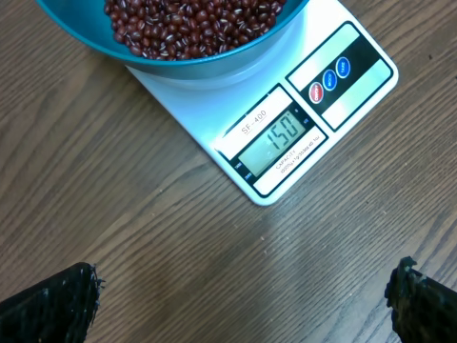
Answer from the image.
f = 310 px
> Is the gripper pointing at the white scale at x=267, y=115 tightly enough, meaning within 0.007 meters? True or false?
false
> What side-to-side motion aligns the claw with the blue bowl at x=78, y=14? Roughly is fine. Use a full sentence.
The side offset from the fingertips to the blue bowl works out to 0.10 meters left.
> Compute the distance along the gripper's forward axis from the finger tips to the white scale. Roughly is fine. Use a full sentence.
The white scale lies ahead of the gripper tips, along the gripper axis, by 0.15 meters.
> Given the gripper's current pointing direction, how far ahead of the fingertips is the blue bowl? Roughly is fine. Use a full sentence.
Only counting the approach direction, the blue bowl is forward of the fingertip plane by 0.13 meters.
> Need the vertical delta between the gripper's pointing axis and the blue bowl in end-effector coordinates. Roughly is fine. Use a full sentence.
Seen from the wrist camera, the blue bowl sits off the gripper axis vertically, at 0.08 meters up.
